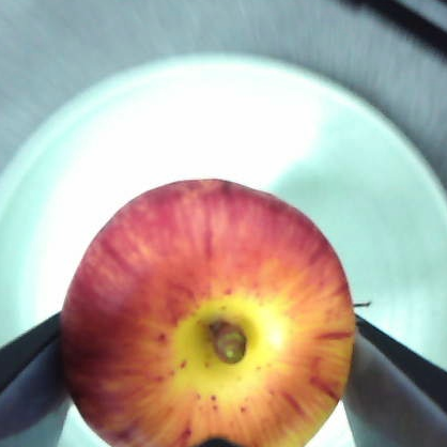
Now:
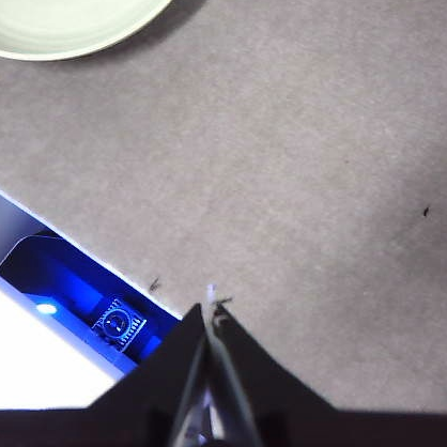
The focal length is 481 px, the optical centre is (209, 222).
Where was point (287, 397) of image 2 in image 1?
on the gripper
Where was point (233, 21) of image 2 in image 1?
out of view
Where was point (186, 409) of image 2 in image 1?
on the gripper
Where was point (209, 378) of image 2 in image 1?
on the gripper
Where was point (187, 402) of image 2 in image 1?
on the gripper
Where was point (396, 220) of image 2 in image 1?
out of view
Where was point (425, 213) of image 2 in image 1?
out of view
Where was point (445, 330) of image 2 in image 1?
out of view
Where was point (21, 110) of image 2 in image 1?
out of view
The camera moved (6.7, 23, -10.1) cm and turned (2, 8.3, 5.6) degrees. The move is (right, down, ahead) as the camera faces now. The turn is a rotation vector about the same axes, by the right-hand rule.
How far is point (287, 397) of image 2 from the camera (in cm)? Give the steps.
Same point in image 1: it moves with the camera, so can't triangulate
Depth by eye ~ 8.3 cm
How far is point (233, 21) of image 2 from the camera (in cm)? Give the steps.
Same point in image 1: out of view, so can't triangulate
Depth by eye ~ 30.0 cm
